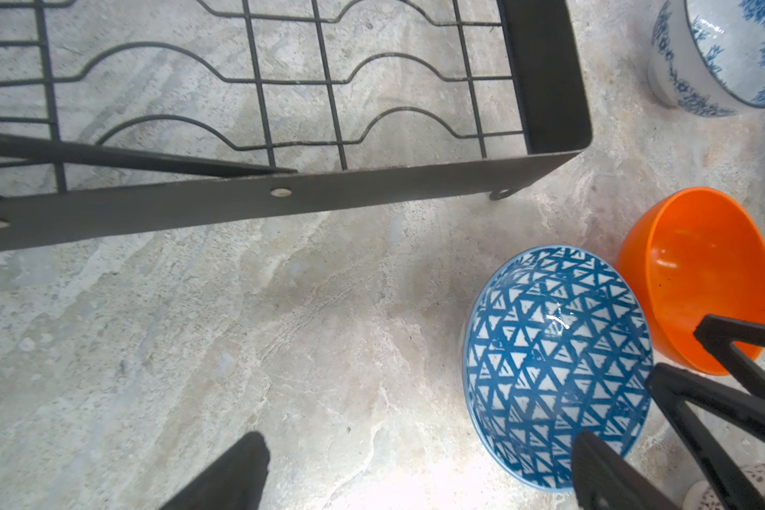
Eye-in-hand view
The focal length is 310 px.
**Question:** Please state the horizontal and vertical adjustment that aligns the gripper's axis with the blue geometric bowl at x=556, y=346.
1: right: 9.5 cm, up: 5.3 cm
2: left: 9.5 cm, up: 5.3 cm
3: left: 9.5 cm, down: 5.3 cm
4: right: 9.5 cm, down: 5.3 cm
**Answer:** 4

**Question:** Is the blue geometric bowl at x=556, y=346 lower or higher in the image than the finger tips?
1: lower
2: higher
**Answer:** 2

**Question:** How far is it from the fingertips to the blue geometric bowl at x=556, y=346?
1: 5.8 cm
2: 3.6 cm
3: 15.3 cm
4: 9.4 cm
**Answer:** 3

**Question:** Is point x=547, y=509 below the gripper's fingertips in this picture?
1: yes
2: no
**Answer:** 1

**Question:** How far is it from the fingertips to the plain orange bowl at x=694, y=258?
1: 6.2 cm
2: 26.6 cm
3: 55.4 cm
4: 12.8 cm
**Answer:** 2

